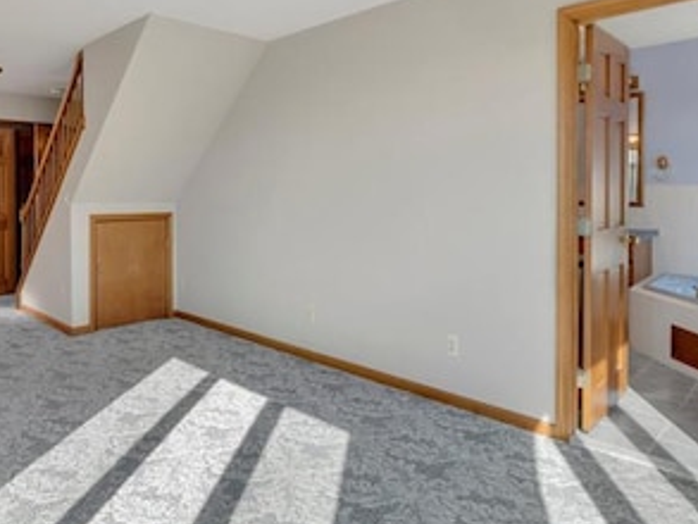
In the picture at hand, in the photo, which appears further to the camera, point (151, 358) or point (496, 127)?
point (151, 358)

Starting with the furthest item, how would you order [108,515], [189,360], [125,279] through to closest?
[125,279] → [189,360] → [108,515]

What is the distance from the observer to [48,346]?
13.9ft

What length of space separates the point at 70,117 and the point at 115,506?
11.2 feet

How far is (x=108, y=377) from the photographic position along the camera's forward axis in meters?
3.64

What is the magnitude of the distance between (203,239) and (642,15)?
3.64 metres

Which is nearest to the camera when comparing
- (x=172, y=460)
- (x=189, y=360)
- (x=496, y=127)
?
(x=172, y=460)

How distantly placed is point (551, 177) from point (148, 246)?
362 centimetres

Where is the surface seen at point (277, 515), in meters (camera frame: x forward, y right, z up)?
(2.25, -0.30, -0.94)

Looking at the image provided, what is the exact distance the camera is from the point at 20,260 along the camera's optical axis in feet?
20.7

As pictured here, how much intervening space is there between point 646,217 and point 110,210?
5044mm

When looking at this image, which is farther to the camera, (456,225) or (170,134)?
(170,134)

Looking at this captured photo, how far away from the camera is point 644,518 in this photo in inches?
97.3

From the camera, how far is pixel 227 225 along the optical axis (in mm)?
4796

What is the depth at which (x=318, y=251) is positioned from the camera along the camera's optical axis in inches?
162

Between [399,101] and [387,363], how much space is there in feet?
5.43

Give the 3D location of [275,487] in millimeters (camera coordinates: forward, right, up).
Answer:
(2452, -335, -911)

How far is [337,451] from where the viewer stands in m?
2.82

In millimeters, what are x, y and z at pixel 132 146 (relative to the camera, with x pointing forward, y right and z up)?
(4282, -1778, 945)

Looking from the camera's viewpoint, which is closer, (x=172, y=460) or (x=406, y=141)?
(x=172, y=460)

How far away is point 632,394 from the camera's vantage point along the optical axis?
12.8ft

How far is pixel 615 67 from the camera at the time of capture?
11.1 ft

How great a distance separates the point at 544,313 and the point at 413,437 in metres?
0.90
